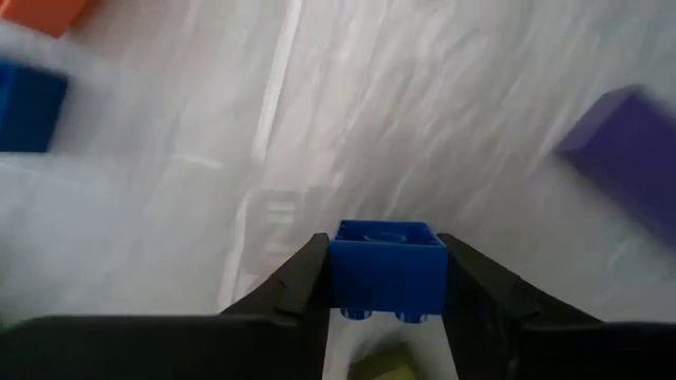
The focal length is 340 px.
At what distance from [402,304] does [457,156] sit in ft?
0.186

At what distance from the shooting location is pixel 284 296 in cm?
6.8

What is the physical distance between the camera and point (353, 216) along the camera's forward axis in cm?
12.4

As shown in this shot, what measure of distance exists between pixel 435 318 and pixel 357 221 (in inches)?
1.88

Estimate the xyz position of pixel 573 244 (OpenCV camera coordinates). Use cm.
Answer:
(8.1, 1.8, 11.9)

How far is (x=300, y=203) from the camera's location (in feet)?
0.411

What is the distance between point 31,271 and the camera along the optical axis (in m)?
0.137

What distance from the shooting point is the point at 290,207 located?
0.413ft

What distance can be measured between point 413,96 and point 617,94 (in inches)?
2.43

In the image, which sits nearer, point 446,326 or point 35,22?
point 446,326

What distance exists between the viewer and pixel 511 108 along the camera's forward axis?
11.6 centimetres

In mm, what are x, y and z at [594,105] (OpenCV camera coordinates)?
(84, -30, 113)

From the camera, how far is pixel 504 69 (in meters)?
0.115

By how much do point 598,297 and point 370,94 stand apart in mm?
108

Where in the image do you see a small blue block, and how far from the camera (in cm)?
[390,263], 8.9 cm

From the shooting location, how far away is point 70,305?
137mm

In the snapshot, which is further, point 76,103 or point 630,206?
point 76,103

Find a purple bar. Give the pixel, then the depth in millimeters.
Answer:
[628,158], 100 millimeters
